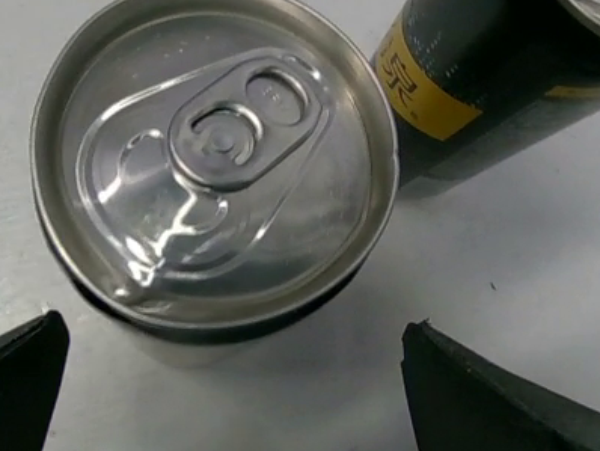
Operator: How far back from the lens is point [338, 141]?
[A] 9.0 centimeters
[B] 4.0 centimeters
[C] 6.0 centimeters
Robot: [A]
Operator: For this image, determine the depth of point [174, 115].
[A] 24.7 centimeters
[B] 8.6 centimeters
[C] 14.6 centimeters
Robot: [B]
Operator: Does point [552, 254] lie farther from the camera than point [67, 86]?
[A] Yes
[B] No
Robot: [A]
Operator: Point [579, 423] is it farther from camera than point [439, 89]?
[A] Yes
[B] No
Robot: [B]
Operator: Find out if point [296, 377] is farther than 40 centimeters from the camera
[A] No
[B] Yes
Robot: [A]
